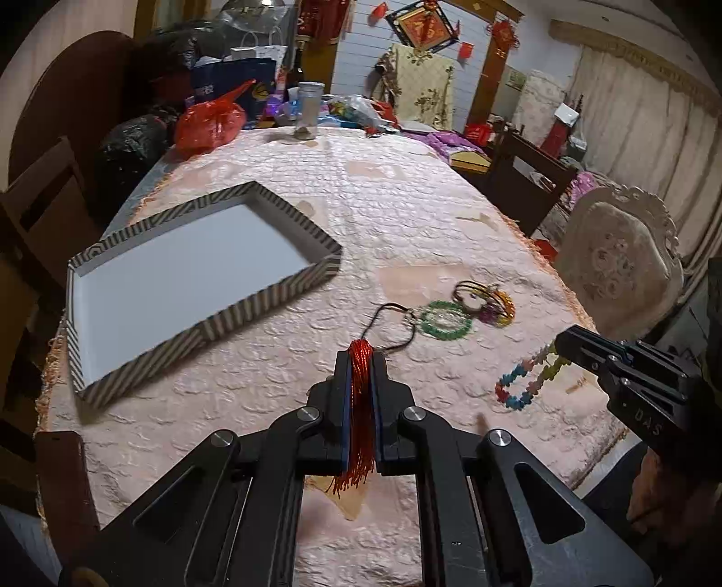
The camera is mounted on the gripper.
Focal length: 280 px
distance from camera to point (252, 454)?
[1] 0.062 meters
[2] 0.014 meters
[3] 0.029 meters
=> [1]
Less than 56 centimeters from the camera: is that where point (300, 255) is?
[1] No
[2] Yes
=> [2]
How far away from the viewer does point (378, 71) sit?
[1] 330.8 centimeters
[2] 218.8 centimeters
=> [2]
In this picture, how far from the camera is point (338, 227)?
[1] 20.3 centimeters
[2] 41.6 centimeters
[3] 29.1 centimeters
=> [2]
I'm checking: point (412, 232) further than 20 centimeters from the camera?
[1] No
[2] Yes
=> [2]
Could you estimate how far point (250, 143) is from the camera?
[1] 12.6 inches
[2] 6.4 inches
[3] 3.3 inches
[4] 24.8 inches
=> [4]
